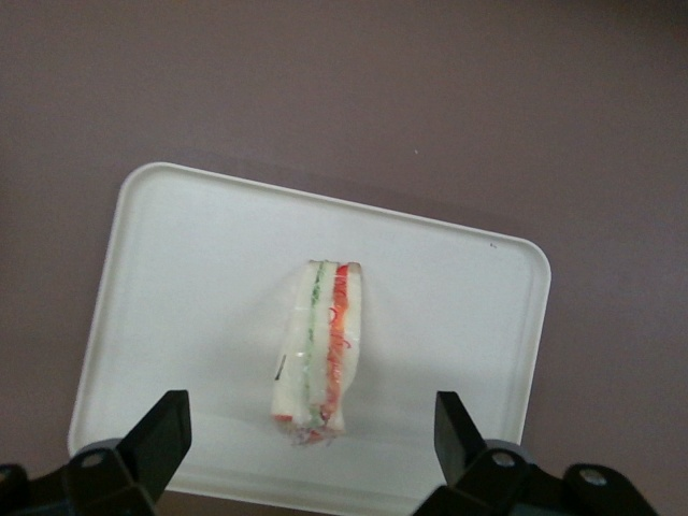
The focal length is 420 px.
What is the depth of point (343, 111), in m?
0.368
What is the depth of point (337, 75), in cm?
36.8
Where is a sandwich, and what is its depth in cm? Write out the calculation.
Position in the image: (317, 348)
Edges: (283, 341), (358, 357)
Apparent span = √((358 - 283)² + (357 - 341)²) = 77 px
True span ≈ 6.1 cm
Distance from the camera = focal length × true span / apparent span = 420 × 6.1 / 77 = 33.3 cm
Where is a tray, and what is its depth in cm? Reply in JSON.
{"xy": [171, 281], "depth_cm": 35.1}
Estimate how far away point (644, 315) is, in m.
0.391
